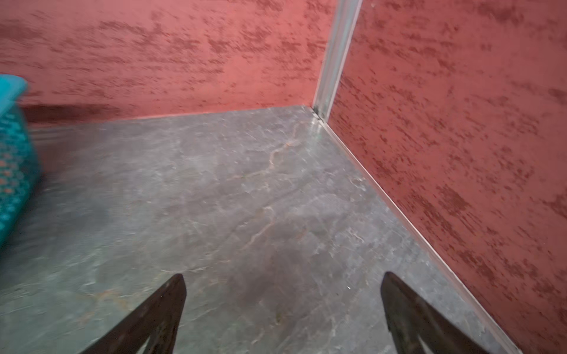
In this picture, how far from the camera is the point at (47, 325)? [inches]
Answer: Approx. 6.8 inches.
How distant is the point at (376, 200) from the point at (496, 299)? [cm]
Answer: Approx. 16.7 centimeters.
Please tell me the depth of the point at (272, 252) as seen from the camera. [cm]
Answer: Approx. 23.6 centimeters.
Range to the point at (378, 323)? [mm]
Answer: Approx. 198 millimeters.
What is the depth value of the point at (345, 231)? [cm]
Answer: Approx. 26.5 centimeters.
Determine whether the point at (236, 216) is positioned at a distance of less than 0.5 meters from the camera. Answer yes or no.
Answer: Yes.
